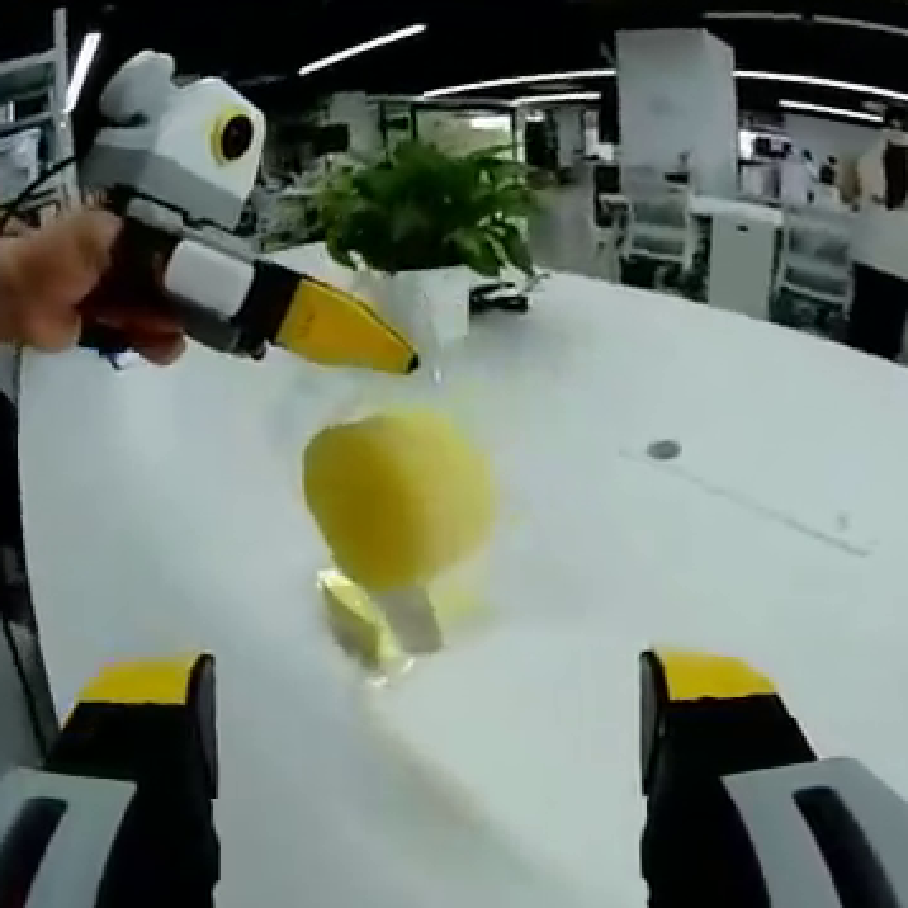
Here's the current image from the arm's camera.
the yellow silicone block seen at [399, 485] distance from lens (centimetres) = 20
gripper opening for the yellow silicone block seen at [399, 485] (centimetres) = 8
